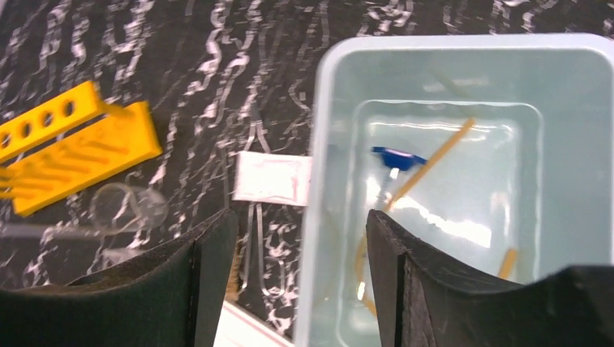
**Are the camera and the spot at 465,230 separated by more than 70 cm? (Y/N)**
N.

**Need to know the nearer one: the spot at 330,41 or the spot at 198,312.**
spot at 198,312

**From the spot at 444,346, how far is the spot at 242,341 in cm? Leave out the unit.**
39.1

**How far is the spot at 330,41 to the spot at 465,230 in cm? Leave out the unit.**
27.1

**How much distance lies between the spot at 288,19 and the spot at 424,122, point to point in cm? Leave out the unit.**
21.8

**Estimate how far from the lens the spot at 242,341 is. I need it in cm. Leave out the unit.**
40.2

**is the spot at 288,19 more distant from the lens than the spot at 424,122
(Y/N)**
Y.

